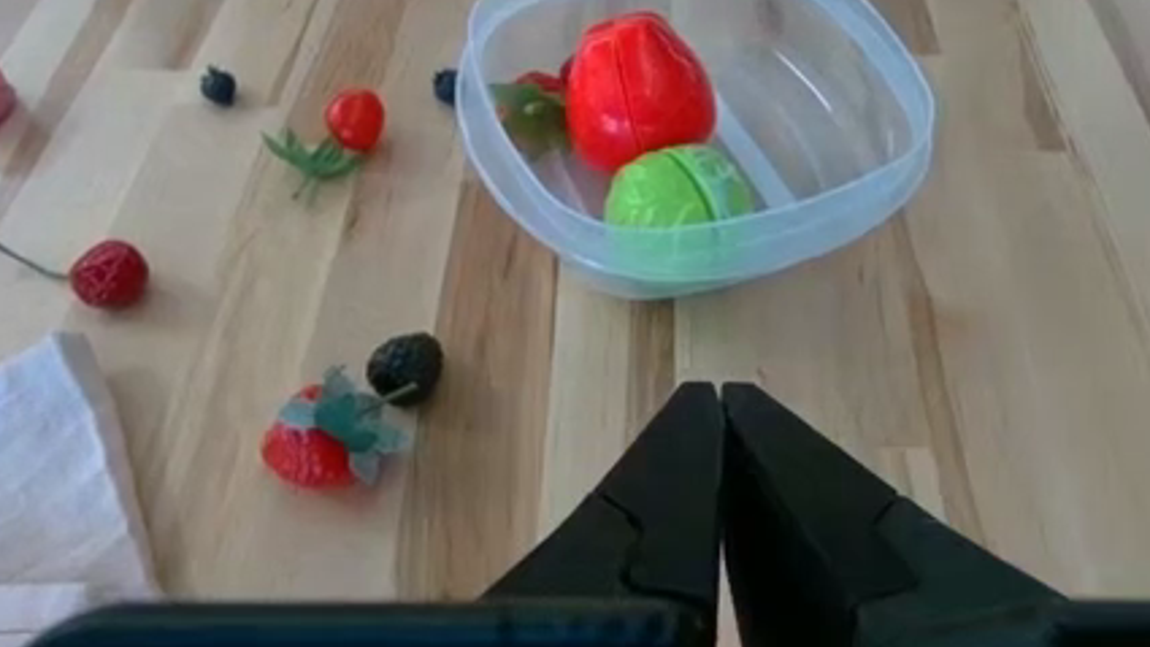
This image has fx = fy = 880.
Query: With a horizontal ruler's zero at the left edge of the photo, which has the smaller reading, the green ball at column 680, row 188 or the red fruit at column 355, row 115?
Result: The red fruit.
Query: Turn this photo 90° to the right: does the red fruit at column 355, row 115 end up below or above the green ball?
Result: Above.
